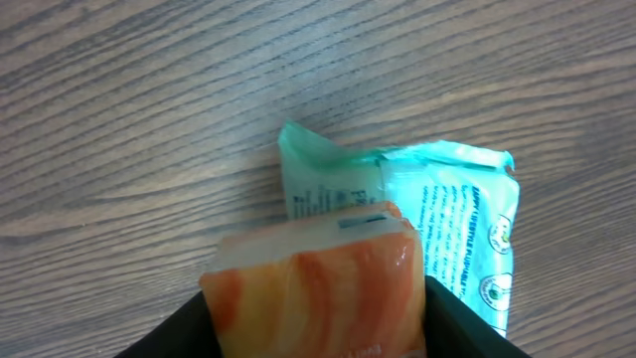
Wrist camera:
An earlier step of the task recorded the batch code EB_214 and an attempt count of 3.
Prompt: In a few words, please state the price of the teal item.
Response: Cannot be determined from the photo.

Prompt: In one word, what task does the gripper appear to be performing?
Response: Grasping

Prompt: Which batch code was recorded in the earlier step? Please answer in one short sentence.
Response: The recorded batch code was EB_214.

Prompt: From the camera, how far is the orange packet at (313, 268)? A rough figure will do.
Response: roughly 3 inches

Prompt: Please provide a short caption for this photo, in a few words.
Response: Orange and teal items on wood grain

